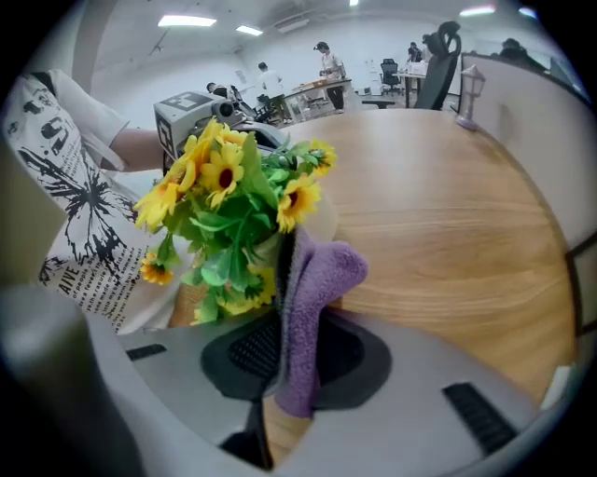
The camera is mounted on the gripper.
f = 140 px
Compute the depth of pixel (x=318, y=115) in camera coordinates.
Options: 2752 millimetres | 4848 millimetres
2752 millimetres

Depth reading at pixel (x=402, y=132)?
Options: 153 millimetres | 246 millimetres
246 millimetres

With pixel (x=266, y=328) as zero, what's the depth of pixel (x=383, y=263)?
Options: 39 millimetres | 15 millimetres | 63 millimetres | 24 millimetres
63 millimetres

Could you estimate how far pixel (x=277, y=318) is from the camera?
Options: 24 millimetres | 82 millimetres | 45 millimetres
82 millimetres

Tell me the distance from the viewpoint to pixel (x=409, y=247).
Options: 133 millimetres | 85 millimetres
133 millimetres

